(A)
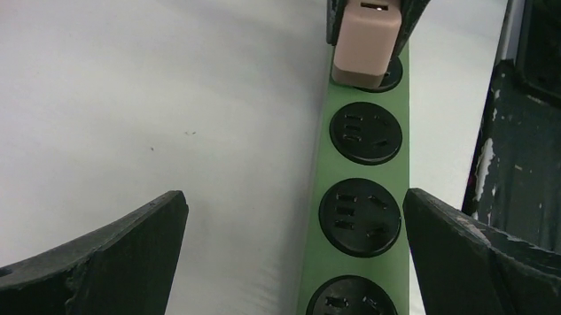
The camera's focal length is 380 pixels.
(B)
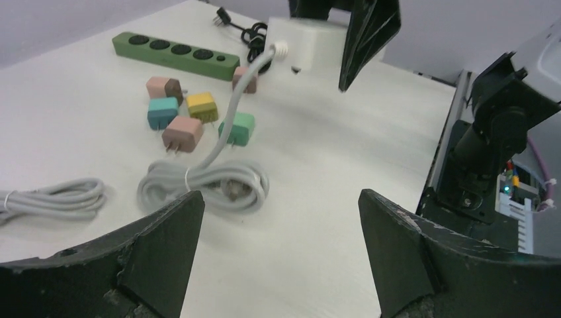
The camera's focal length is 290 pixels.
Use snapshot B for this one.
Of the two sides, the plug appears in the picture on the left.
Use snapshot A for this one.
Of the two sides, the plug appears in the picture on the right.
